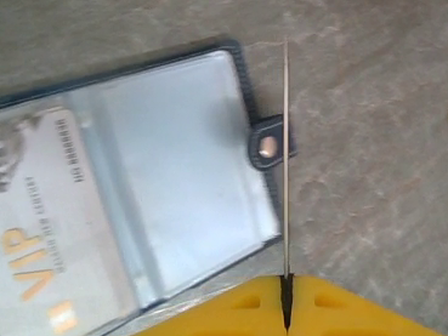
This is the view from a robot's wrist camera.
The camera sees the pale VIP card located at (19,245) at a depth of 0.185 m.
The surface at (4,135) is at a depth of 0.183 m.
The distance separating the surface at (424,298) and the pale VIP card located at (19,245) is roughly 0.253 m.
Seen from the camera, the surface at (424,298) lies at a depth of 0.316 m.
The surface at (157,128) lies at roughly 0.206 m from the camera.
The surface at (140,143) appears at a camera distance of 0.203 m.
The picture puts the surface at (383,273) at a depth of 0.294 m.
